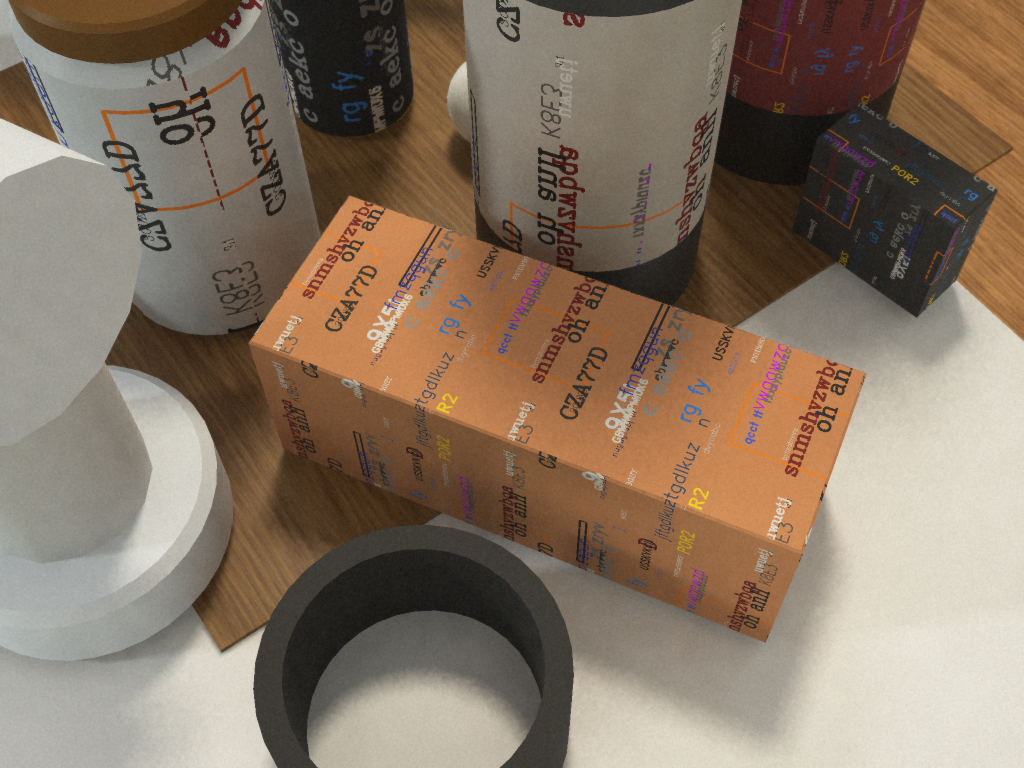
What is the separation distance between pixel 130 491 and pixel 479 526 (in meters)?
0.117

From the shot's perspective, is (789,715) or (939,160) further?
(939,160)

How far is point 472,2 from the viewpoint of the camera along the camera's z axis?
380 millimetres

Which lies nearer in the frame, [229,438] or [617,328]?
[617,328]

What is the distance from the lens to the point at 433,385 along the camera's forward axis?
388 millimetres

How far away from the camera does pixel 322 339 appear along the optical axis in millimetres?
398

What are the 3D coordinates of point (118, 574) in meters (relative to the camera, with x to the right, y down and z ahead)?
(-0.123, 0.059, 0.391)

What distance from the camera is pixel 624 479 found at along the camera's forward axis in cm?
36.9

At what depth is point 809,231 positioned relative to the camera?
19.66 inches

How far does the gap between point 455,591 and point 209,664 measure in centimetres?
8.6

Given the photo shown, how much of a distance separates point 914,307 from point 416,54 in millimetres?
246

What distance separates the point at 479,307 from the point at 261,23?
11.1 centimetres

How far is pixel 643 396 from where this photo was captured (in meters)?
0.385

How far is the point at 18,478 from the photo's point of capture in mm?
351

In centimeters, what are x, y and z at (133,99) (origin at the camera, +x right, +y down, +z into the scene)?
(-11.3, -8.5, 37.4)

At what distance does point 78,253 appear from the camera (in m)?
0.302

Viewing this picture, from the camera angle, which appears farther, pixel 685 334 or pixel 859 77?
pixel 859 77
